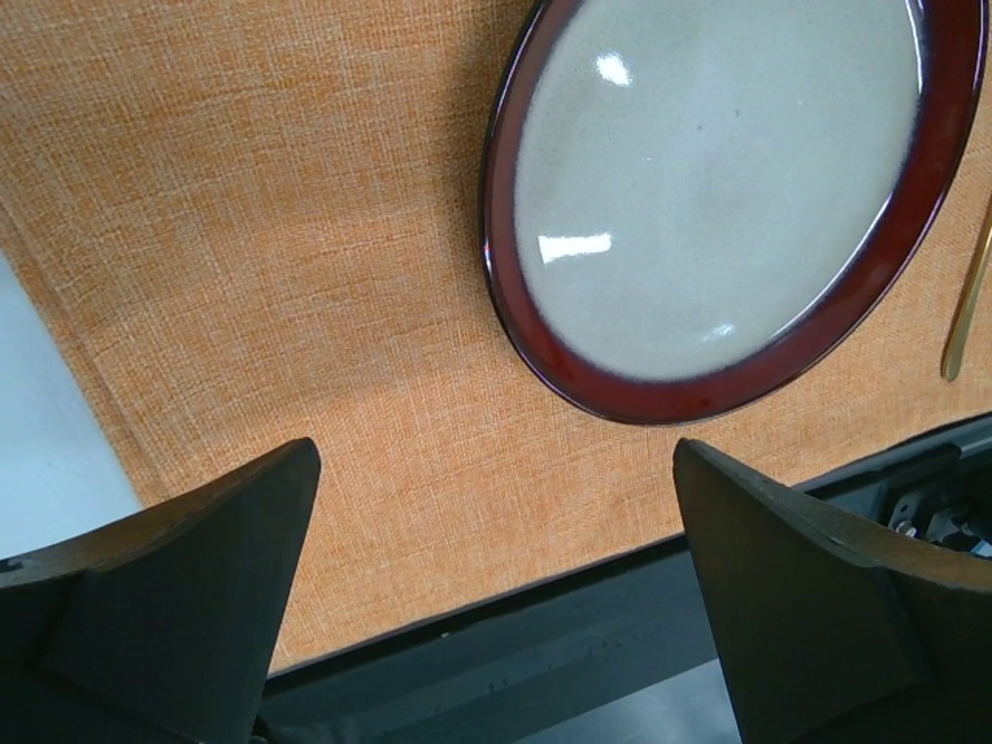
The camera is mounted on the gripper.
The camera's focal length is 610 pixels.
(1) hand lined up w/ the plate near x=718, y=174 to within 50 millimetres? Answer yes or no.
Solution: no
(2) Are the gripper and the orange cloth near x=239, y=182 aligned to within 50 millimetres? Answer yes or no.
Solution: no
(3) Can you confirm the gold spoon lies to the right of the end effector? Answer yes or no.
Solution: yes
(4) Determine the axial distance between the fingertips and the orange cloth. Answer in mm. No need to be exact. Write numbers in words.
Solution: seventy-four millimetres
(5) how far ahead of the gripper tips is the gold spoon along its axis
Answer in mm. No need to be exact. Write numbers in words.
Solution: one hundred fifty-one millimetres
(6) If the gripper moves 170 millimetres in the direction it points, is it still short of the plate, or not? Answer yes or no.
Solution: no
